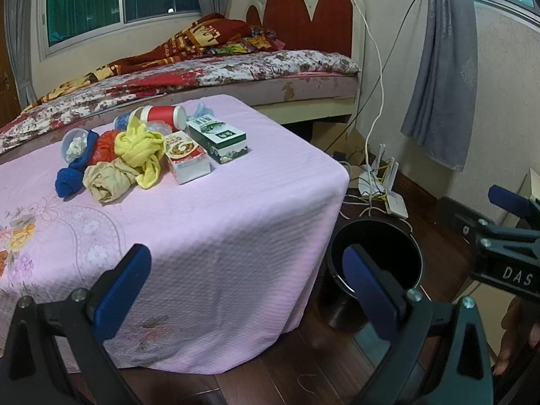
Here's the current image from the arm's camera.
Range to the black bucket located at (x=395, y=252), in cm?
47.4

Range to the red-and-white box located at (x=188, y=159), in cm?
30.4

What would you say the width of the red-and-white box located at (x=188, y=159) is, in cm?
5.4

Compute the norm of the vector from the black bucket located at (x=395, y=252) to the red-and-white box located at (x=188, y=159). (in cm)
54.0

